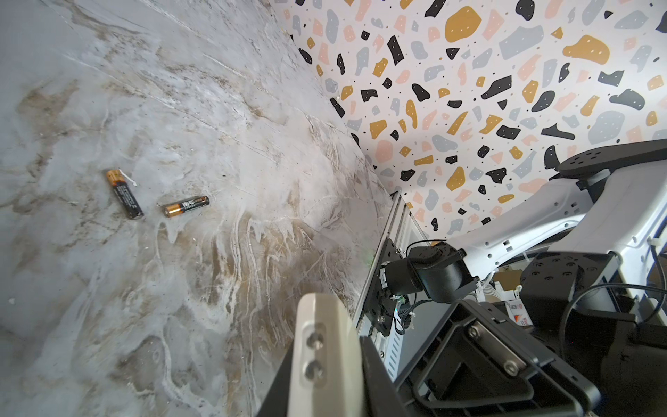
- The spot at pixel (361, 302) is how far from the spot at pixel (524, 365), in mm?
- Around 292 mm.
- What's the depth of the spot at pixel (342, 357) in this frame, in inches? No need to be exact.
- Around 3 in.
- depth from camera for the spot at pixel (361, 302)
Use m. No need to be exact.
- Around 0.40 m.
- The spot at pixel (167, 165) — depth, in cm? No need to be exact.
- Around 25 cm.
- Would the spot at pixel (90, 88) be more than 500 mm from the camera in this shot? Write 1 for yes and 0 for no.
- 0
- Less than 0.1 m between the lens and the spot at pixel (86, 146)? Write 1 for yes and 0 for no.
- 0
